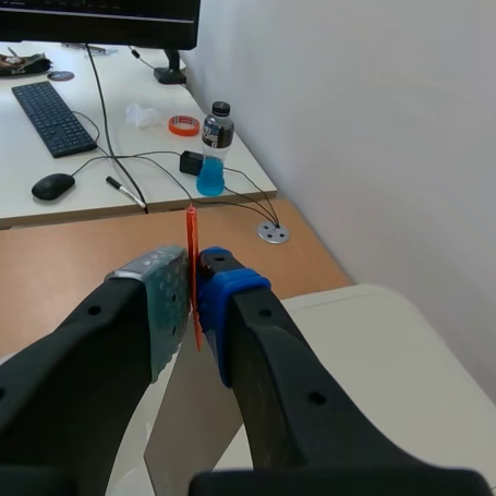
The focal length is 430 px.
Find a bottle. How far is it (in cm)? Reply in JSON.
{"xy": [219, 128], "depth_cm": 92.0}
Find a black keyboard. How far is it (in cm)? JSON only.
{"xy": [64, 135], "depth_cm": 111.3}
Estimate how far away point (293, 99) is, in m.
1.009
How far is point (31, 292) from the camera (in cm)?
76.7
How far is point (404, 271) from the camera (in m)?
0.766
